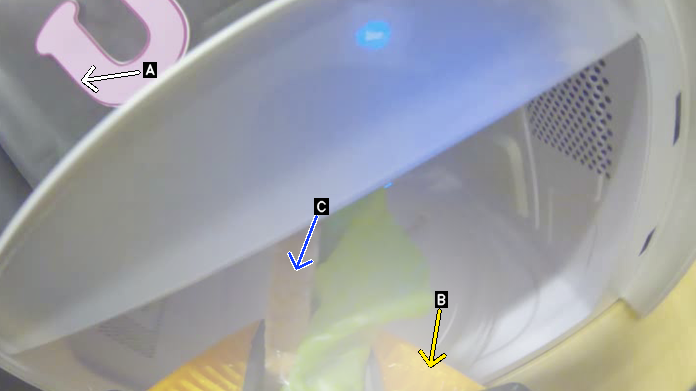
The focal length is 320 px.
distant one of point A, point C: point A
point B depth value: 0.097 m
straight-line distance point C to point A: 0.532 m
